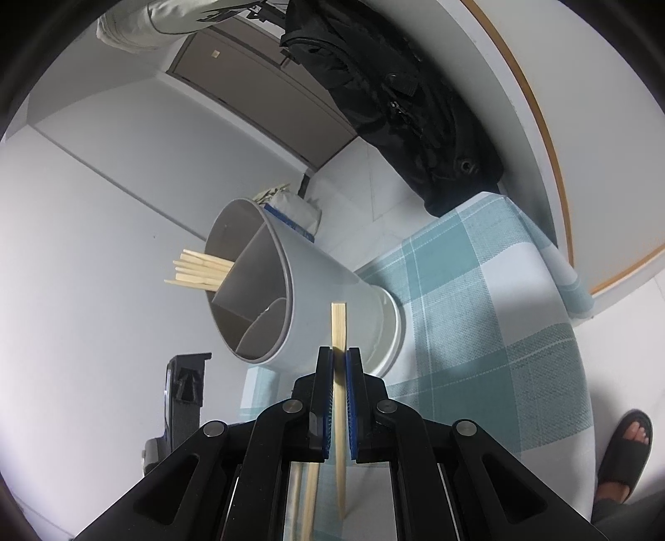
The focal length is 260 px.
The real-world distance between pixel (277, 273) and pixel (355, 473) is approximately 7.2 in.
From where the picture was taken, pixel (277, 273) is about 7.9 in away.
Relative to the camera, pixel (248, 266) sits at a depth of 7.7 in.
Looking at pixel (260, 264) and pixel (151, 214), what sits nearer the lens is pixel (260, 264).
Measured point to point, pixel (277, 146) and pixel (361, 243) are 66.3 in apart.
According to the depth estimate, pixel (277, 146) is 84.5 in from the camera.
